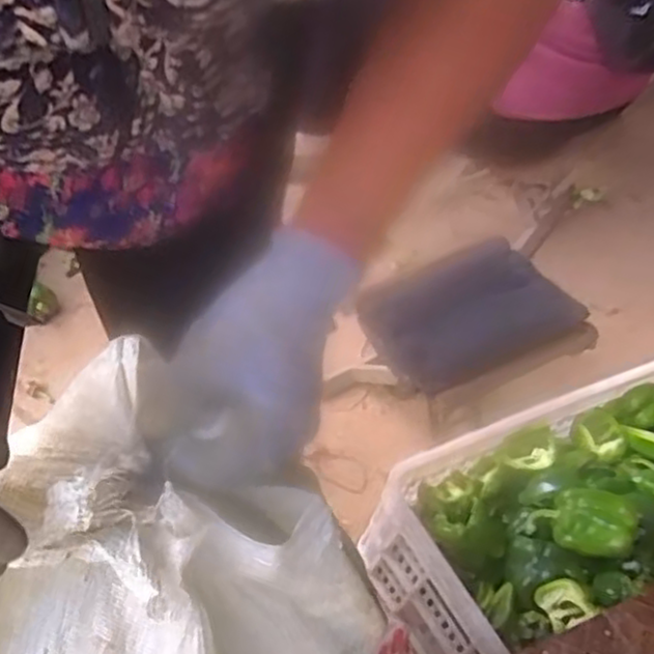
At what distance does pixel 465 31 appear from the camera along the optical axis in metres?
0.369

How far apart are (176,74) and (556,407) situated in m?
0.844

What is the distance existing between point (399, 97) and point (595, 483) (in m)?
0.753

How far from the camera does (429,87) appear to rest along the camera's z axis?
37.3cm

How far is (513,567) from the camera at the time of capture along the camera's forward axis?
3.025 ft

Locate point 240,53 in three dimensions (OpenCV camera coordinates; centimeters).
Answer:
(-5.0, -13.9, 41.8)

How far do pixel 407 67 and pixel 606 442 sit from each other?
0.827 m

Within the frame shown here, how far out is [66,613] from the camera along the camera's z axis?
0.409 meters

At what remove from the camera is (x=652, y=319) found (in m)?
1.651

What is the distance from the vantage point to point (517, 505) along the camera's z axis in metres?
0.990

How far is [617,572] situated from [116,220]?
2.382 ft

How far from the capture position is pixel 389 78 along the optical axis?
0.380m

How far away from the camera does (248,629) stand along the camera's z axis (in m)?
0.405

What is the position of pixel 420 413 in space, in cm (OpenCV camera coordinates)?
(14.9, 15.5, 128.7)

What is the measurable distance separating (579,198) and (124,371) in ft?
5.255

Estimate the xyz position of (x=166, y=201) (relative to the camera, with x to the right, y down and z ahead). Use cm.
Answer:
(-11.0, -8.1, 50.0)

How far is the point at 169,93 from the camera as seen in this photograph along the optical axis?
403 mm

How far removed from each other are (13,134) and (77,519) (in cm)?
21.2
